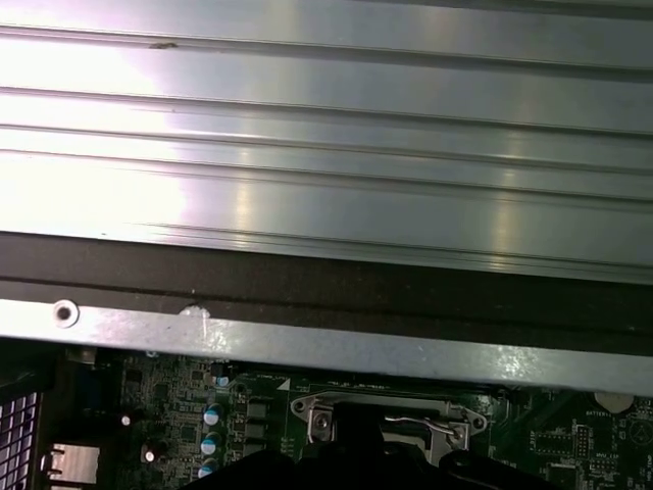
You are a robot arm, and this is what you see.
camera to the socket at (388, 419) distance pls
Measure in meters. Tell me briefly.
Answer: Looking through the camera, the socket at (388, 419) is about 0.209 m away.
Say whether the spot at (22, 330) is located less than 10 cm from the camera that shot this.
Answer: yes
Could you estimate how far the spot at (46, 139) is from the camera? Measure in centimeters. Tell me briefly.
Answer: Along the camera's viewing axis, the spot at (46, 139) is 25.0 cm out.
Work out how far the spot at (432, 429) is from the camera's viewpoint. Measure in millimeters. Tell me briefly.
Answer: From where the picture was taken, the spot at (432, 429) is about 205 mm away.
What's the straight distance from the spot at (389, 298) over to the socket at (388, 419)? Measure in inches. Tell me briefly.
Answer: The distance from the spot at (389, 298) to the socket at (388, 419) is 6.4 in.
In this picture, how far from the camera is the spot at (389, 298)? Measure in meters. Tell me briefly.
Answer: The spot at (389, 298) appears at a camera distance of 0.069 m.
